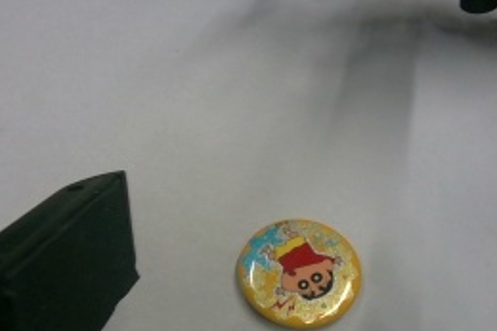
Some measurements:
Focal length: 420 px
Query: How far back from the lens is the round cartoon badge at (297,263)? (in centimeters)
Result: 14.9
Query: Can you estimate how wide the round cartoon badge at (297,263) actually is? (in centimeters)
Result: 4.4
